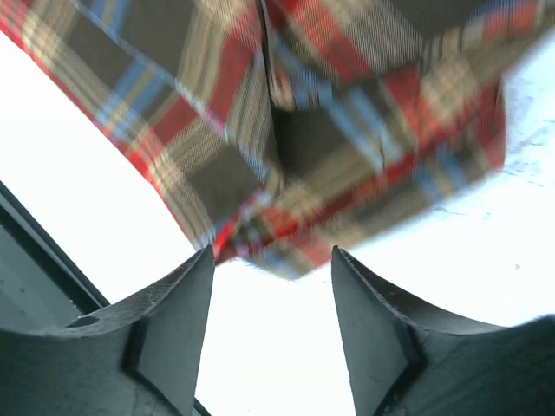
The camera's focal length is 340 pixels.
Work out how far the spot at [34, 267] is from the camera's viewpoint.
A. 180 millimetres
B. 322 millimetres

B

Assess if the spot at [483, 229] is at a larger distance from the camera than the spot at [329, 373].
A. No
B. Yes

A

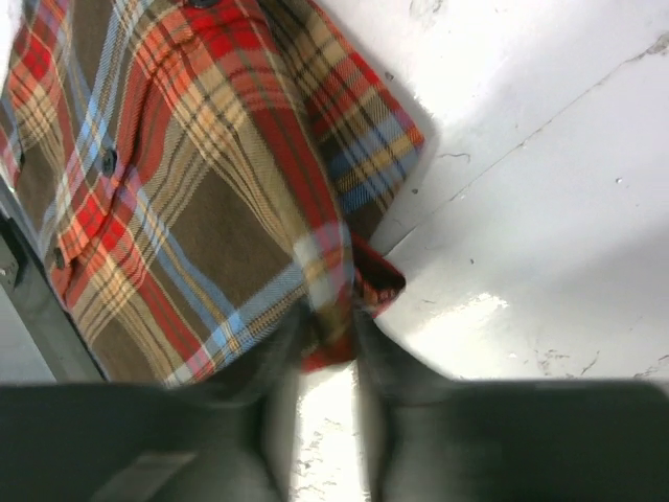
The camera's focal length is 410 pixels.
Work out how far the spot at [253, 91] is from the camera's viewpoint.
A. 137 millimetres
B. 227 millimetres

A

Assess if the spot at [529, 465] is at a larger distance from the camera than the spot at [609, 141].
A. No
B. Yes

A

